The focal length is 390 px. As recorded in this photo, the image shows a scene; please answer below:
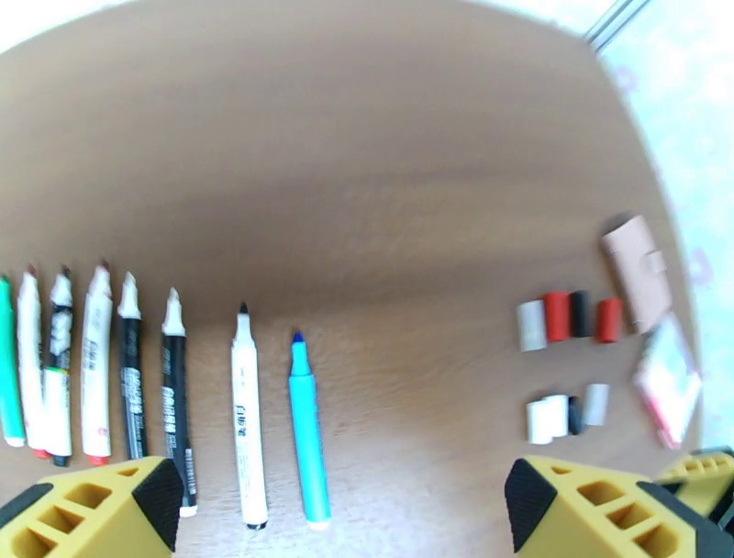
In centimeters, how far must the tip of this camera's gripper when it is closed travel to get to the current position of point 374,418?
15.0

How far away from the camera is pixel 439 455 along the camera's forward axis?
9.43 inches

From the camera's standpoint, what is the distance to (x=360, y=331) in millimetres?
245

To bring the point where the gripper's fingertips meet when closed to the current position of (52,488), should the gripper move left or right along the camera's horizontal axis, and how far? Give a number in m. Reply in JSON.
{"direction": "left", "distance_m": 0.076}

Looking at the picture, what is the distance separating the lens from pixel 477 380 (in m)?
0.255

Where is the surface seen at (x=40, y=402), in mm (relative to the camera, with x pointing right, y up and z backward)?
(-199, -72, -178)

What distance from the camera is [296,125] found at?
0.265m

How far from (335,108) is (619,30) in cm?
55.8

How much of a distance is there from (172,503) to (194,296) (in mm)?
163

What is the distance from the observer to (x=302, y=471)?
21.3cm

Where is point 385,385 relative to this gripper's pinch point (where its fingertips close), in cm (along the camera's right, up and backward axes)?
(2.1, -1.1, -15.2)

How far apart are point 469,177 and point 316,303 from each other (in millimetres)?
157

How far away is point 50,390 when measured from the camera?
0.593 feet

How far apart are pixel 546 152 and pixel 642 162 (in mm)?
204

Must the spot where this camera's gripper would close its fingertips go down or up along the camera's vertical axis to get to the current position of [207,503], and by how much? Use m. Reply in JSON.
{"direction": "down", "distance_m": 0.085}

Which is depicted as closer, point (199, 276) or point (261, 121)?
point (199, 276)

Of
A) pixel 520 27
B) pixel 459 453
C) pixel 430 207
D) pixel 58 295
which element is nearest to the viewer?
pixel 58 295

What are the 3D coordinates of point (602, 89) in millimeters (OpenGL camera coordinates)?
(346, 274, -377)

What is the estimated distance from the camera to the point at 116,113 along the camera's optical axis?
23.9 cm

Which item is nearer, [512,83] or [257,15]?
[257,15]

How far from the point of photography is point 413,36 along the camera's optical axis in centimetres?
31.2

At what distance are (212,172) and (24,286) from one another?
16.6cm

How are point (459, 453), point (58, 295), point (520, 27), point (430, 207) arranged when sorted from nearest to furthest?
point (58, 295) < point (459, 453) < point (430, 207) < point (520, 27)

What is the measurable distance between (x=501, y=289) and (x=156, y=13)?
410 mm

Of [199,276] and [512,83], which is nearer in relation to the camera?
[199,276]

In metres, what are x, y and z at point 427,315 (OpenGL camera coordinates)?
(0.053, -0.016, -0.257)

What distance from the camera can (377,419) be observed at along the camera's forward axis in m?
0.236
